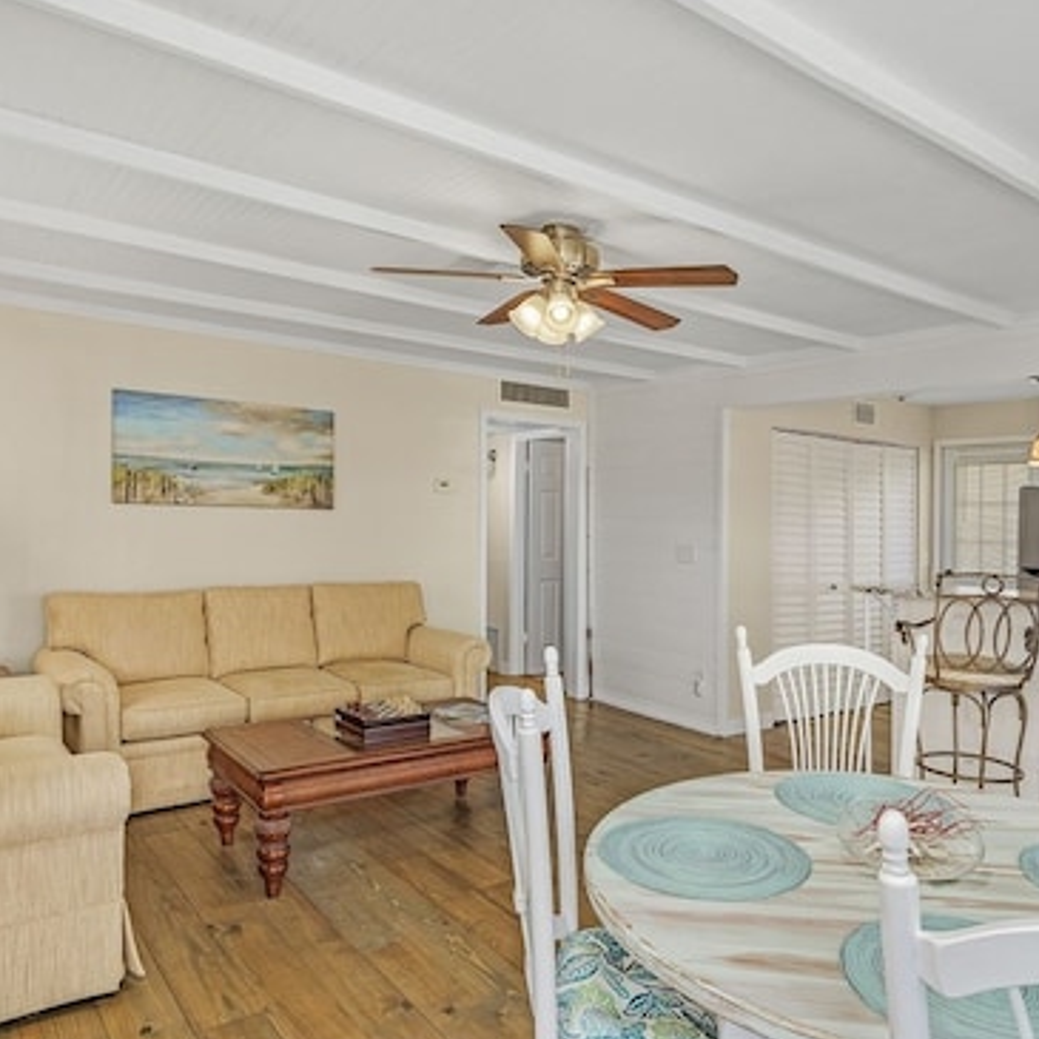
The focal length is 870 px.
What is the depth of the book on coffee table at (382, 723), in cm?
348.8
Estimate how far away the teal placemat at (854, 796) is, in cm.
206.2
